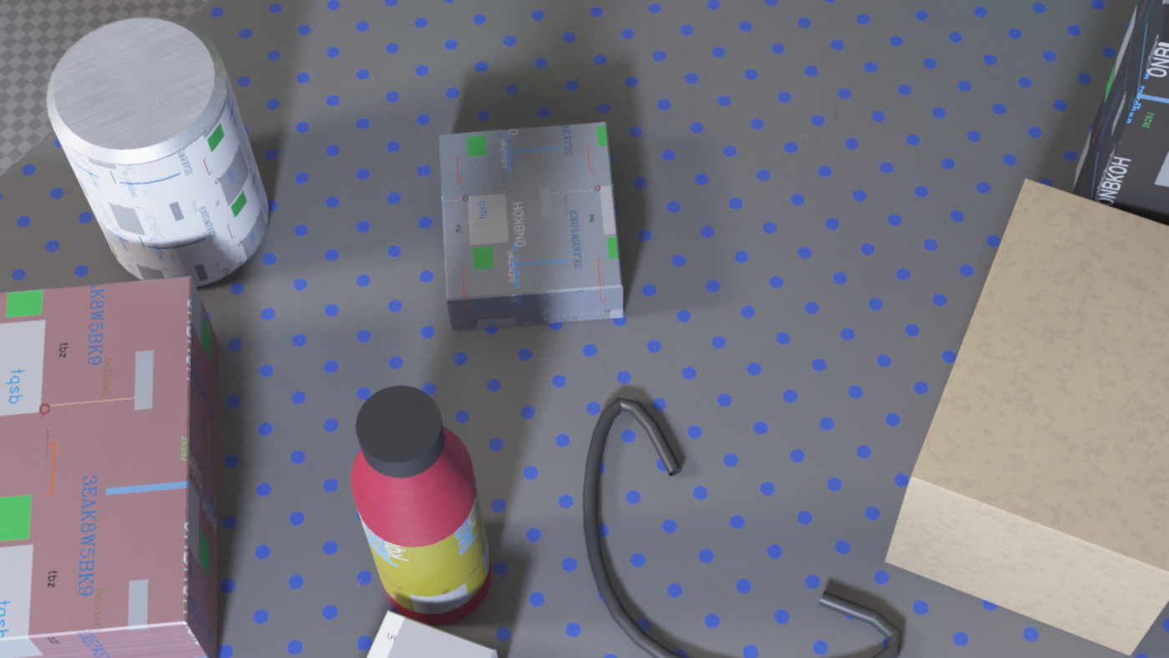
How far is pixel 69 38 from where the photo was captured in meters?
1.786

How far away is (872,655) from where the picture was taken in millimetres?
776

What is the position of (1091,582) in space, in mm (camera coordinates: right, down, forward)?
(193, 97, 730)

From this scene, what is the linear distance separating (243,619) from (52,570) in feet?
0.284

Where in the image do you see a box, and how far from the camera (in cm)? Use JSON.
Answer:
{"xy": [529, 226], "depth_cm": 84.2}

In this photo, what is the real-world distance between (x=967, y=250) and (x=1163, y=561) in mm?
207

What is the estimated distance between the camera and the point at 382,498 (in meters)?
0.688

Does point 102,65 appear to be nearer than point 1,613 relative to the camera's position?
No

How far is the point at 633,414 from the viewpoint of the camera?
0.825m

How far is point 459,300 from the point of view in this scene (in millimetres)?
827

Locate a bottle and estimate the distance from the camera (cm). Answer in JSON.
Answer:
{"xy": [420, 508], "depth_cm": 68.9}

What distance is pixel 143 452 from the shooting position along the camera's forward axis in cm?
76.2

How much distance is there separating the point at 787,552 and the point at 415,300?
202mm

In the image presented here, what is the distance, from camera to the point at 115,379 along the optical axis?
0.778 meters

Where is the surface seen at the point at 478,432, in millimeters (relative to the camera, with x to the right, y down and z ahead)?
(-46, 45, 828)

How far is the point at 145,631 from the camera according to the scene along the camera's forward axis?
0.732 m

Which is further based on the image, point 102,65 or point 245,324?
point 245,324

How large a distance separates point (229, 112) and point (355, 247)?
0.341 ft
